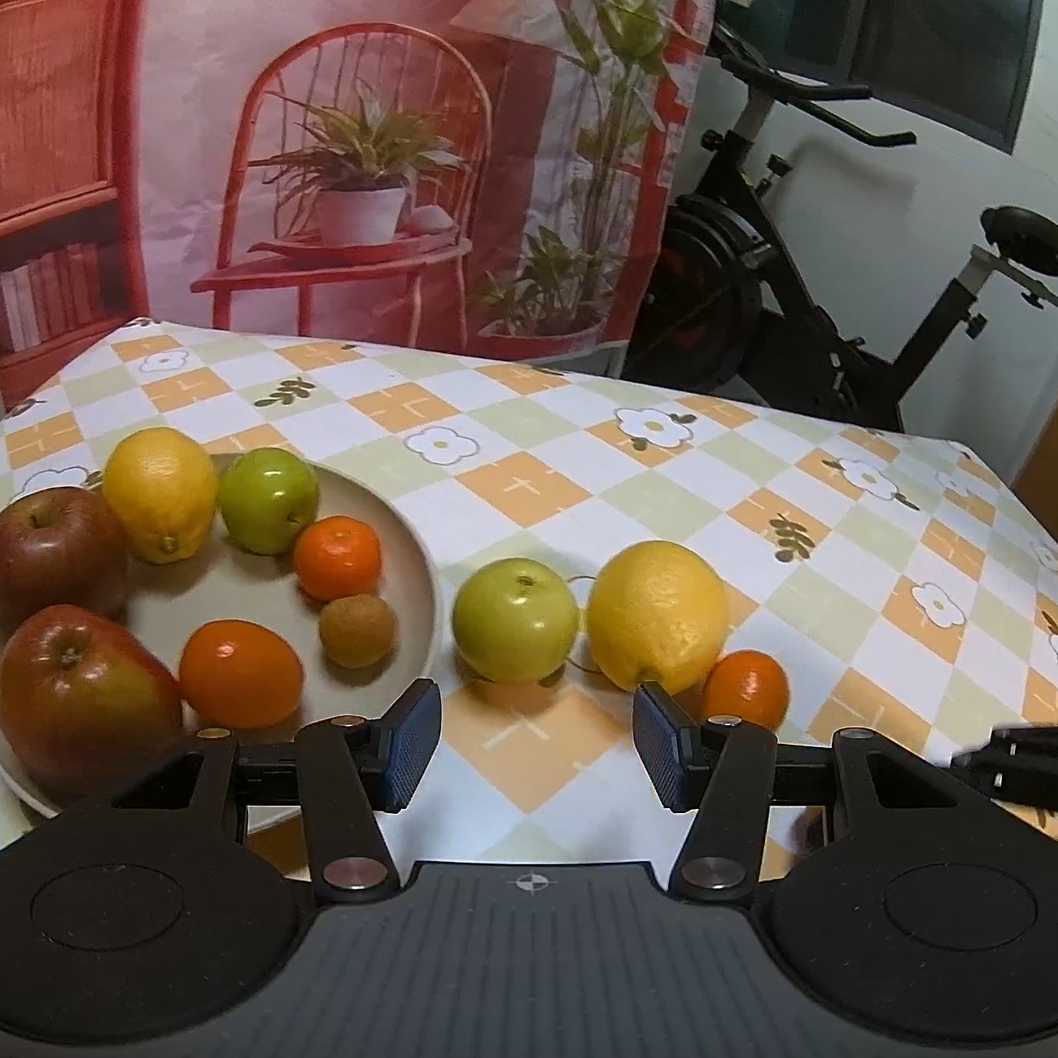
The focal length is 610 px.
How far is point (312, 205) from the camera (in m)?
0.680
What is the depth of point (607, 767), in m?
0.212
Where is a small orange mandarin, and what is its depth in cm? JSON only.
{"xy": [241, 677], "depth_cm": 17.2}
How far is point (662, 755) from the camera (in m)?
0.120
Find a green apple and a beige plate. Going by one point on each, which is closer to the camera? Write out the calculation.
Green apple: pixel (516, 611), depth ≈ 21.3 cm
Beige plate: pixel (222, 582), depth ≈ 23.7 cm
Compare the depths: 21.3 < 23.7
Answer: green apple
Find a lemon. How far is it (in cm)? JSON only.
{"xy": [657, 608], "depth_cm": 21.2}
